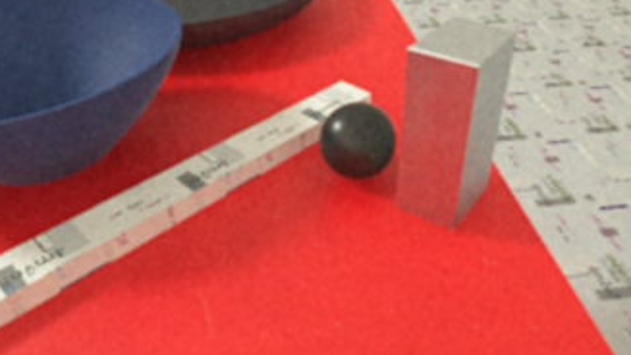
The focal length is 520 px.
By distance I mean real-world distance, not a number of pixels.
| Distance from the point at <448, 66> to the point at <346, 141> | 0.068 meters |
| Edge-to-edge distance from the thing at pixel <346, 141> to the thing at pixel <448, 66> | 0.012 meters |
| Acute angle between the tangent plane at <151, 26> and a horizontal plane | 59 deg |
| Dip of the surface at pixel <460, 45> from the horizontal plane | 0 deg |
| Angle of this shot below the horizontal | 38 deg |
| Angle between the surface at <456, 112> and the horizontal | 90 deg |
